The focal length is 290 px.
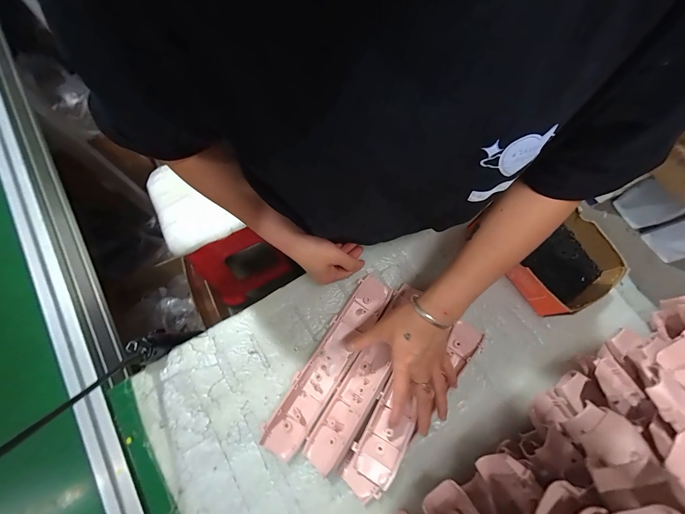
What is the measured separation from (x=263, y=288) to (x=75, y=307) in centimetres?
70.4

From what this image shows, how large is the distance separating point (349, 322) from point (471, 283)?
195 mm

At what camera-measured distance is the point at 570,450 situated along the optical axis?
1.102 feet

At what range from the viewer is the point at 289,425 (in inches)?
15.85

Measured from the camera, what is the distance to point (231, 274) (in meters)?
1.096

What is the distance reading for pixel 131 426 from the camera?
40.7cm

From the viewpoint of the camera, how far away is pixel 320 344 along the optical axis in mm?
433

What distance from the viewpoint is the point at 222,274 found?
108.3cm

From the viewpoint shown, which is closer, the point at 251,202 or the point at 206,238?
the point at 251,202

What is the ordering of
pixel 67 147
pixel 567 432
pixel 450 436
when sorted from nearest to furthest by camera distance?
pixel 567 432 → pixel 450 436 → pixel 67 147

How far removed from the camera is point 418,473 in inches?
15.85

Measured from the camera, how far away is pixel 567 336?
1.505 ft

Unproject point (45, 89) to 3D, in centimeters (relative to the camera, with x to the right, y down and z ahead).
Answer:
(-92.7, -52.1, 91.5)

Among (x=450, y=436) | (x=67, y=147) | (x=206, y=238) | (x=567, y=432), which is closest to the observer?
(x=567, y=432)

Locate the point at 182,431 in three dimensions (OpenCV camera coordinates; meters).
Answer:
(-0.218, 0.238, 0.401)

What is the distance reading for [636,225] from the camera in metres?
1.318

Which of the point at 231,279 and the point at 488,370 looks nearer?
the point at 488,370

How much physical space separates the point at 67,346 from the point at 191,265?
0.597 m

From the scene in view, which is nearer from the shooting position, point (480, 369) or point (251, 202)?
point (251, 202)

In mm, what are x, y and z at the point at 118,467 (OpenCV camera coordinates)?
(-302, 285, 397)

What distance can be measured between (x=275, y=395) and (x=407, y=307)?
234 millimetres

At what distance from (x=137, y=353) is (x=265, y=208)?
10.42 inches

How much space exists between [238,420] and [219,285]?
788mm
